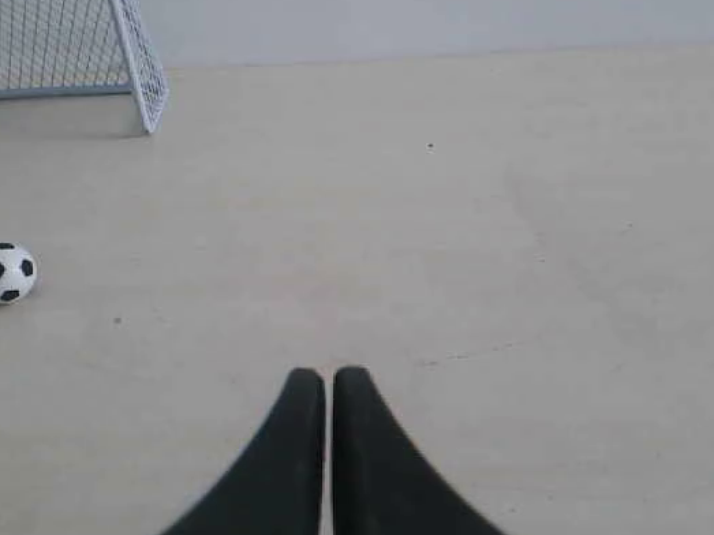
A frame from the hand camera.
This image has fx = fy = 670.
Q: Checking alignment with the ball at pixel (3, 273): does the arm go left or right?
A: Left
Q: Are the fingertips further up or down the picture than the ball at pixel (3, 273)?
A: Down
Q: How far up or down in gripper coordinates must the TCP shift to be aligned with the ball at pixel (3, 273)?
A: Down by 8.1 cm
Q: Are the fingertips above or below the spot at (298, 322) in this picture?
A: Below
